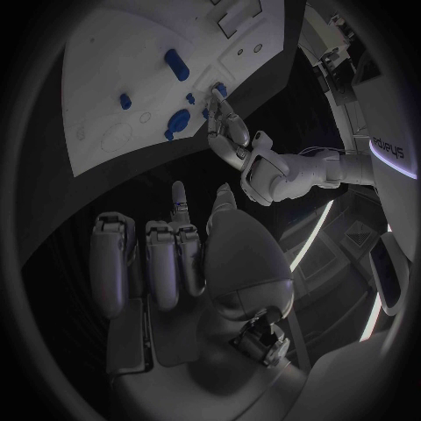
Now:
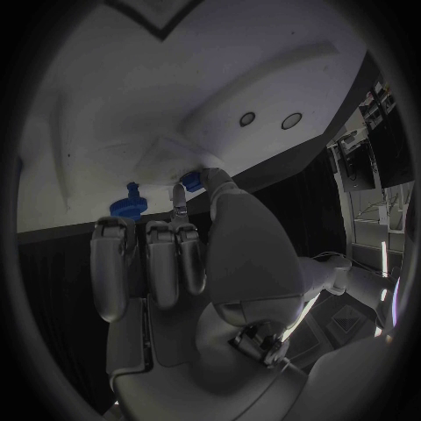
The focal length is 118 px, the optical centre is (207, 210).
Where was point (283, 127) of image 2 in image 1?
[255, 51]
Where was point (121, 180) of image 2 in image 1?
[186, 90]
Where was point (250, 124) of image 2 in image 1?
[241, 53]
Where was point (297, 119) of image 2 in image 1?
[260, 46]
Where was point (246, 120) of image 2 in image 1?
[240, 52]
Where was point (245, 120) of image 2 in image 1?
[239, 52]
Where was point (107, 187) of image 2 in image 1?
[178, 95]
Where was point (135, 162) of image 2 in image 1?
[197, 77]
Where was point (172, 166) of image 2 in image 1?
[212, 77]
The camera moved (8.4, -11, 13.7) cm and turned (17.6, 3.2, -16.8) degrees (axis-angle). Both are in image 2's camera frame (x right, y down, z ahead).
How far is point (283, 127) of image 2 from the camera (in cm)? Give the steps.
Match in image 1: (255, 51)
Lens distortion: too large to triangulate
Estimated depth ≈ 9.1 cm
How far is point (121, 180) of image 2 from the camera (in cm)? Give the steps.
Match in image 1: (186, 90)
Lens distortion: too large to triangulate
Estimated depth ≈ 10.3 cm
